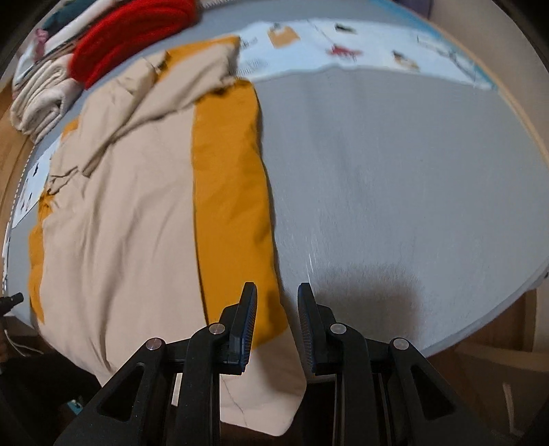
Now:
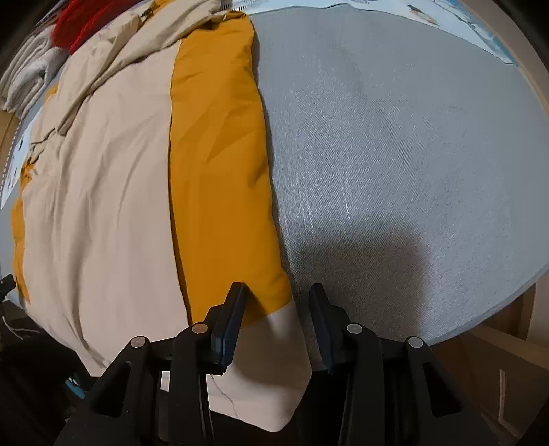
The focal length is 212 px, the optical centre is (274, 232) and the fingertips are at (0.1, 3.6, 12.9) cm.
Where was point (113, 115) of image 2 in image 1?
[140, 172]
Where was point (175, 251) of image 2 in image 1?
[202, 291]
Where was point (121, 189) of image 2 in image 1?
[155, 238]
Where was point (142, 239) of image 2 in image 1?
[173, 280]
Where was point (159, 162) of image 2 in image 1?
[186, 219]
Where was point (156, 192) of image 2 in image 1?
[186, 245]
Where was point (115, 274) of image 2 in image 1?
[147, 306]
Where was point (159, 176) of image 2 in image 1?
[187, 232]
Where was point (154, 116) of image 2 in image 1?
[179, 180]
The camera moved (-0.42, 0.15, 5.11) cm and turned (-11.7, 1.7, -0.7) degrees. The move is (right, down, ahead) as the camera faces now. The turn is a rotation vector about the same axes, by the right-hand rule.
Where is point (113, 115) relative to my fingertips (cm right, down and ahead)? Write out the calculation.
In image 1: (140, 172)
Lens distortion: too large to triangulate
Depth ≈ 15.7 cm
Right of the camera ≈ -18.1 cm
Down from the camera ≈ -13.2 cm
From the fingertips = (right, down, depth) - fingertips = (-18.1, -13.2, 15.7) - (0.1, 3.6, 12.9) = (-18.2, -16.8, 2.8) cm
Between the fingers? no
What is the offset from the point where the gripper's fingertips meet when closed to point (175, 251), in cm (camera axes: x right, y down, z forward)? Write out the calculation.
In image 1: (202, 291)
Lens distortion: too large to triangulate
Depth ≈ 13.7 cm
Right of the camera ≈ -7.0 cm
Down from the camera ≈ 1.3 cm
From the fingertips = (right, down, depth) - fingertips = (-7.0, 1.3, 13.7) - (0.1, 3.6, 12.9) = (-7.1, -2.3, 0.8) cm
Between the fingers? no
